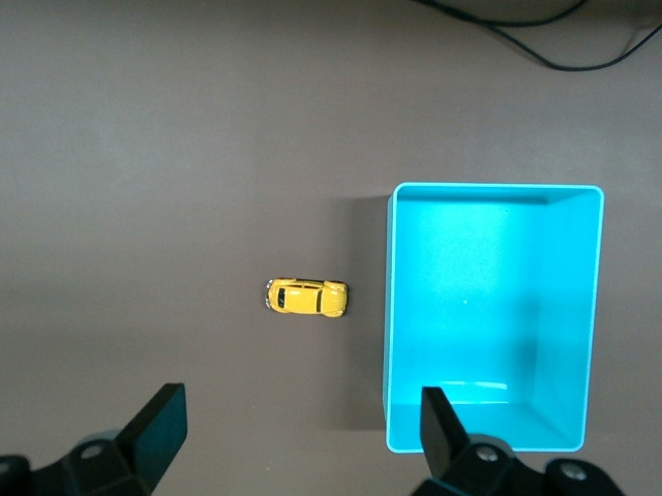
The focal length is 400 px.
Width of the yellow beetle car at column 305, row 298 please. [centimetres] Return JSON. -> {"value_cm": 4.5}
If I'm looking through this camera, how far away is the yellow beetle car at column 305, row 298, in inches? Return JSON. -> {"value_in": 20.8}
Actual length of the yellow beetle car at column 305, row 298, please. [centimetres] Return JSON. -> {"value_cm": 11.1}
